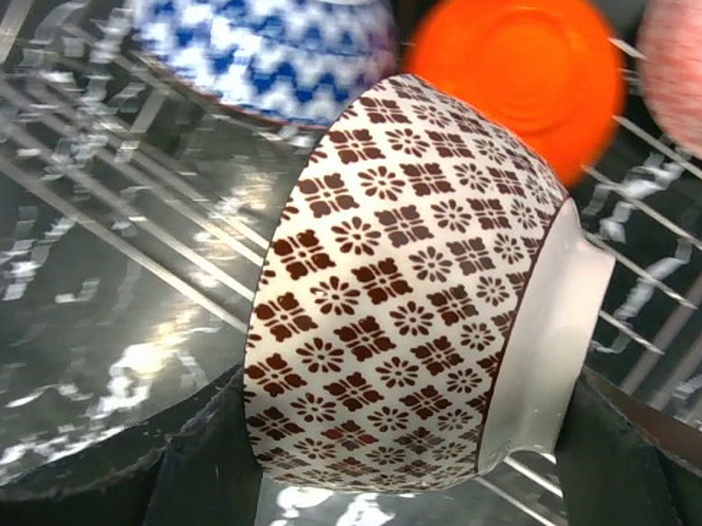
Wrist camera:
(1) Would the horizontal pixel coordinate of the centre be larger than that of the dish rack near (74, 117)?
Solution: yes
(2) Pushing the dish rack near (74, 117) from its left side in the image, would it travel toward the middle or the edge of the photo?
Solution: the middle
